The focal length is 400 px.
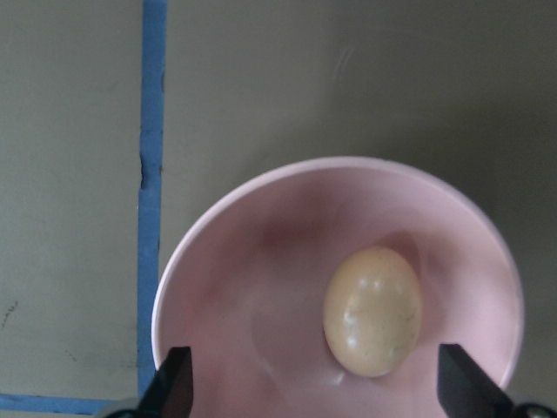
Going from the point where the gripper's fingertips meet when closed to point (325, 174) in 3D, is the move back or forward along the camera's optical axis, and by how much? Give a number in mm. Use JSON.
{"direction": "back", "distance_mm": 19}

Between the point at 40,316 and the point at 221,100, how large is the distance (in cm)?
14.1

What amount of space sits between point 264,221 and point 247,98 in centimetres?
5.5

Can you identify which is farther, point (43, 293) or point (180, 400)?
point (43, 293)

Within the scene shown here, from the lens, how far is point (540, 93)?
0.18 meters

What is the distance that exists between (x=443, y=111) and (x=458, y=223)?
60mm

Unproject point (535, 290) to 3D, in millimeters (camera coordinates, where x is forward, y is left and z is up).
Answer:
(205, -129, -42)

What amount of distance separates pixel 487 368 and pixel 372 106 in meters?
0.12

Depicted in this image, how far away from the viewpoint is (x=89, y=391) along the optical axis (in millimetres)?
212

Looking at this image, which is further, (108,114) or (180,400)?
(108,114)

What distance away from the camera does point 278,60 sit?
0.574ft

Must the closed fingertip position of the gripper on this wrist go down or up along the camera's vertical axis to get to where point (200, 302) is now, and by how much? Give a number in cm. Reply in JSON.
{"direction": "up", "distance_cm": 1.9}

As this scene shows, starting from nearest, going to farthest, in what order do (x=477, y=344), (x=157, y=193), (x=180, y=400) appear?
1. (x=180, y=400)
2. (x=477, y=344)
3. (x=157, y=193)

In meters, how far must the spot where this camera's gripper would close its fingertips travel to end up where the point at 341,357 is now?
0.02

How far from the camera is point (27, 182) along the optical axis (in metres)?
0.18

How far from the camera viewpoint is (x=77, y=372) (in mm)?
209

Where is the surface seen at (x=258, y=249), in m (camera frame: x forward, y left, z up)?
(0.183, 0.011, -0.019)

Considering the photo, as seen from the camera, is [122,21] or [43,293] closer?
[122,21]

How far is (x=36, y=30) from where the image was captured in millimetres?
170

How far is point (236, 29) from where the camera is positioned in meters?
0.17

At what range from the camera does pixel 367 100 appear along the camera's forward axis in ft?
0.59

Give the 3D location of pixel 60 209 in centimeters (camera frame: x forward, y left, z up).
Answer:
(18.9, 10.4, -0.1)

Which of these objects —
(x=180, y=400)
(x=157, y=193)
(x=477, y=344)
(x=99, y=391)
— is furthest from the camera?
(x=99, y=391)

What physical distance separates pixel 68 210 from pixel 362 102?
14.5cm

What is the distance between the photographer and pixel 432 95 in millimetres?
180

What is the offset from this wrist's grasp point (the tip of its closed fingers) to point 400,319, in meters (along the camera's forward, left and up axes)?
(0.007, -0.038, 0.012)

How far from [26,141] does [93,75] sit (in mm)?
44
